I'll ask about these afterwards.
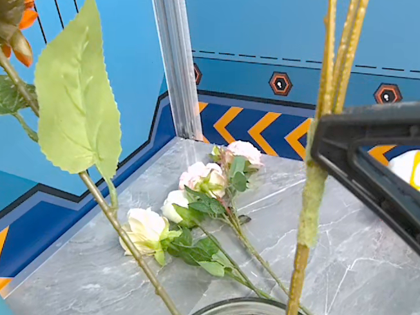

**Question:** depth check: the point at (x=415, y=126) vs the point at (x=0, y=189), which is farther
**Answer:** The point at (x=0, y=189)

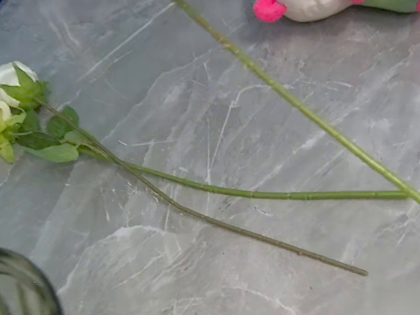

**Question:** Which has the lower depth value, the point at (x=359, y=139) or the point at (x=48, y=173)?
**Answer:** The point at (x=359, y=139)

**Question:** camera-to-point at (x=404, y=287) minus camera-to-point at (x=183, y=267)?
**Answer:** -5.9 cm

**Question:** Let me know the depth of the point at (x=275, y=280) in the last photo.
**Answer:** 35.4 cm

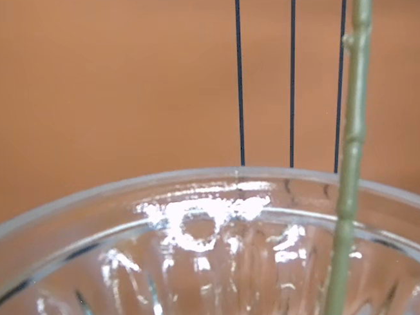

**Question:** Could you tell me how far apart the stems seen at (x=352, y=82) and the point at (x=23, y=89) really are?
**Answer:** 22.7 cm

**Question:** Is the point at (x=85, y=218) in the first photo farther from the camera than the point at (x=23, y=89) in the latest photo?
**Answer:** Yes

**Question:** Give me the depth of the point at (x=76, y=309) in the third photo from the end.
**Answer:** 55.9 cm

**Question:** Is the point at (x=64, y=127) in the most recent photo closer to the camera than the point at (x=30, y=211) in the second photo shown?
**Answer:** Yes

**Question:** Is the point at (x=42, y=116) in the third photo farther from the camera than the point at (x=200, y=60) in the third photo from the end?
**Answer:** No

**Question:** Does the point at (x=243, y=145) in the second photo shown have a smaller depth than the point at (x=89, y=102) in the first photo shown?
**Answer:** No

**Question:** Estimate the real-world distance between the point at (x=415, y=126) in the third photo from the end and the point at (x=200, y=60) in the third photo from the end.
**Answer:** 78.3 cm

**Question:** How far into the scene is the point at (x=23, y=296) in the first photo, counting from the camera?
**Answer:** 59.3 cm

